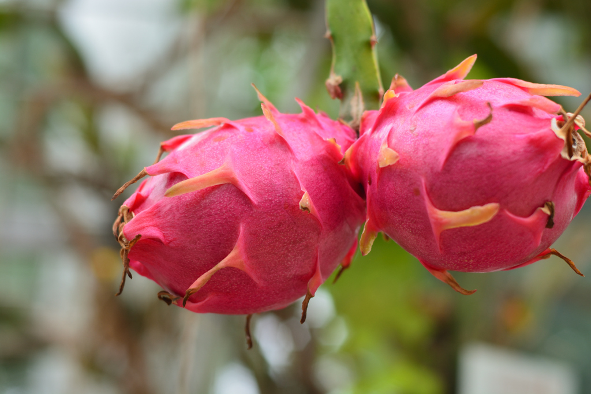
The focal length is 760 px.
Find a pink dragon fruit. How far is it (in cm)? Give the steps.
Position in the image: (244, 212)
Edge pixels: (124, 260), (346, 171)
Size in pixels = √((346 − 124)² + (260 − 171)²) = 239 px
Physical size ≈ 10.5 cm
Distance = focal length × physical size ÷ size in pixels = 760 × 10.5 ÷ 239 = 33.4 cm
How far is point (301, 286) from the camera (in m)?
0.35
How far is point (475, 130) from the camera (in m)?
0.30
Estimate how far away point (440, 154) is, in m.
0.31
